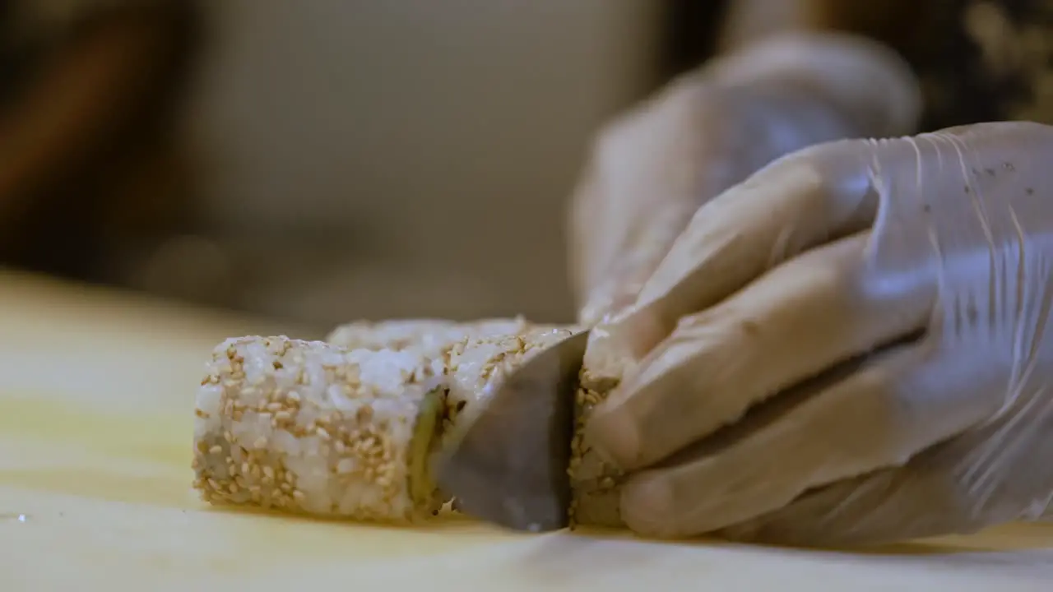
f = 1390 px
Estimate the distance from the camera to the knife at column 520, row 445.
=> 31.0 centimeters
How far does the sushi roll at column 348, row 416 lie from the point of view of this shot?
=> 32.2 centimeters
I'd like to know the distance between the sushi roll at column 348, row 416 and the knife at column 520, row 445.
=> 4.2 centimeters
Can you tell how far the spot at pixel column 356, row 483 is from the camera?
=> 32.2 centimeters
What's the distance to the spot at pixel column 341, row 372 from the camera position?
=> 32.8 centimeters
Let me know whether the spot at pixel column 469, row 359 is farther from the camera than 55 centimeters.
=> no
